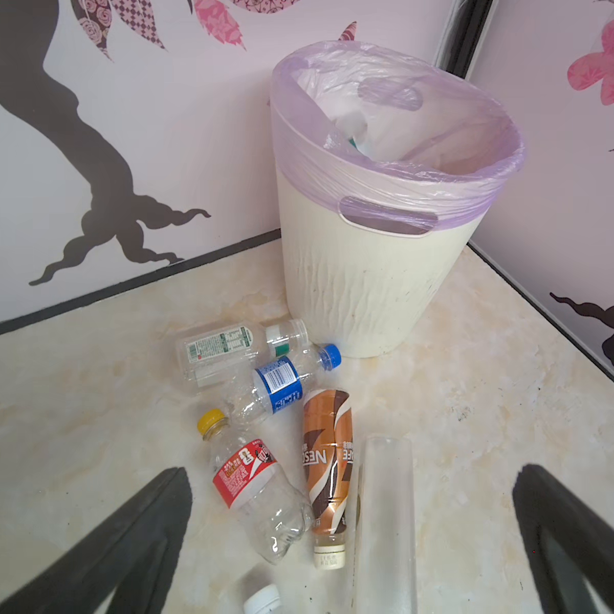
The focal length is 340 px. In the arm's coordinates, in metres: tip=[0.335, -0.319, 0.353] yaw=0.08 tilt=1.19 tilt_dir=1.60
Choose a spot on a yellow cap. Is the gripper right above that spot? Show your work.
Yellow cap: pixel (216, 414)
Where the gripper would land: (300, 583)
Error right in the picture ~ -0.109 m
Error up in the picture ~ 0.138 m
Picture right, in the arm's axes = (cos(yaw), sin(yaw)) = (cos(0.08), sin(0.08)) = (0.997, 0.080)
Picture up, in the arm's axes = (-sin(yaw), cos(yaw)) = (-0.080, 0.997)
Move = error right * picture right + error up * picture up = -0.109 * (0.997, 0.080) + 0.138 * (-0.080, 0.997) = (-0.120, 0.129) m
New position = tip + move = (0.335, -0.319) + (-0.120, 0.129) = (0.215, -0.190) m
Length of the move = sqrt((-0.120)**2 + 0.129**2) = 0.176 m
Lined up (within 0.02 m)? 0.176 >= 0.02, so no
